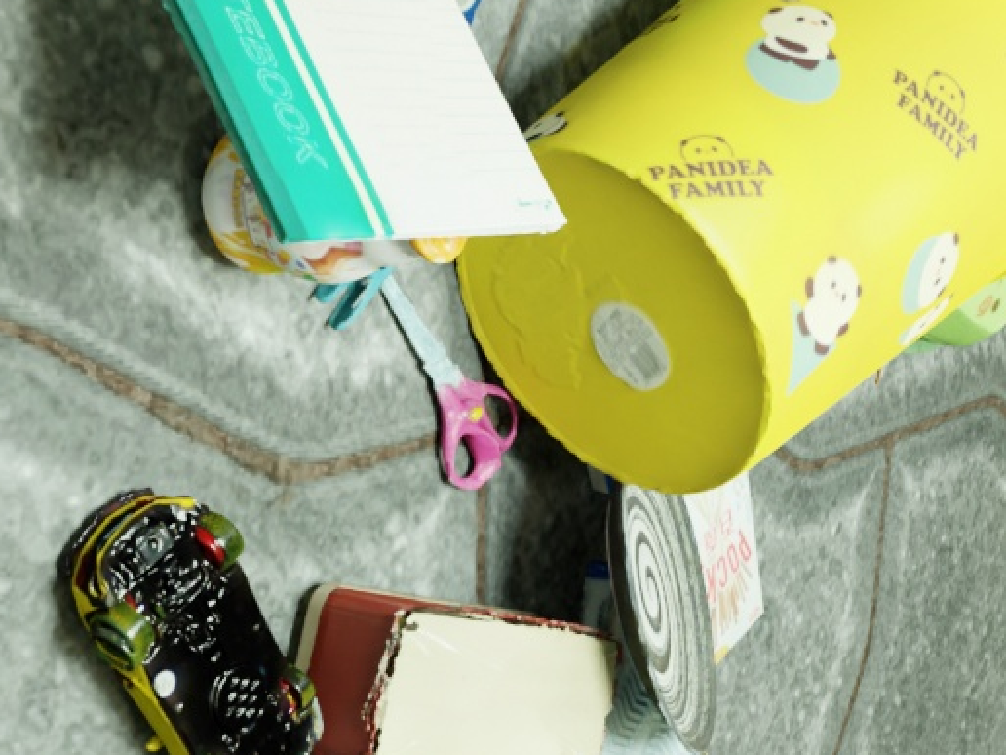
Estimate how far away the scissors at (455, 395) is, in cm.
85.8
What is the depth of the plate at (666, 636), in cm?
95.4
